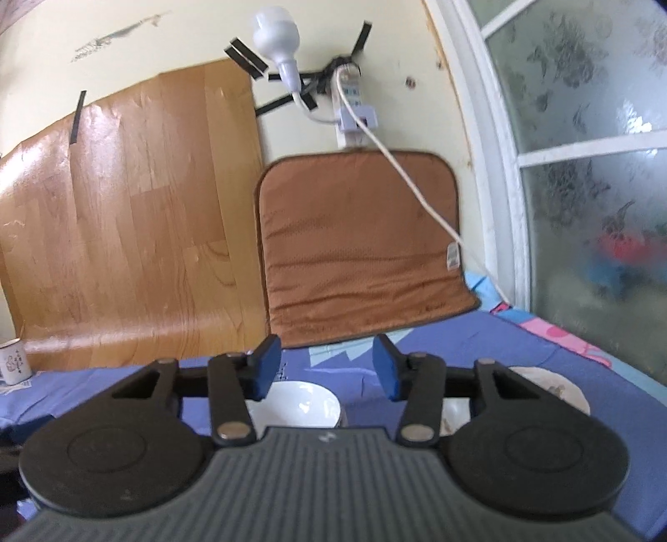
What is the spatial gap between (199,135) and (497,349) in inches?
23.33

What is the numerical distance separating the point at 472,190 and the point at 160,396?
0.665 metres

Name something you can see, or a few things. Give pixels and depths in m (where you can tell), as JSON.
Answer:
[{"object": "plates", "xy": [571, 395]}, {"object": "white bowl", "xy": [297, 404], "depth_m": 0.242}, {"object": "white cord", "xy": [412, 184]}, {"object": "frosted window", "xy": [583, 166]}]

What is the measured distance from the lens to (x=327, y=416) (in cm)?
21.8

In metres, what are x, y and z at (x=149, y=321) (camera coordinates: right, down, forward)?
(-0.361, 0.112, 0.550)

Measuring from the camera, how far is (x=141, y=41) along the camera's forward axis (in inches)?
18.14

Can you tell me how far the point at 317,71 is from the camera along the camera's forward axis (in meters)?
0.519

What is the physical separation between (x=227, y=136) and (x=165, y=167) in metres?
0.135

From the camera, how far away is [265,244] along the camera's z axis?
0.543 m

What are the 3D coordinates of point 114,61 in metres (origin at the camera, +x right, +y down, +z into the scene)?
(-0.482, -0.466, 0.457)

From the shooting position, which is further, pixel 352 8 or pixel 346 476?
pixel 352 8

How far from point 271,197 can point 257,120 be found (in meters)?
0.157

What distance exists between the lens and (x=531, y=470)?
3.8 cm

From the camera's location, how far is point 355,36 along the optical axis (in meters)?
0.524

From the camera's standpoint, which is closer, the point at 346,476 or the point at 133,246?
the point at 346,476

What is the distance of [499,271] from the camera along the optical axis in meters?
0.587

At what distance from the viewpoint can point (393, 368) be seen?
3.69 inches
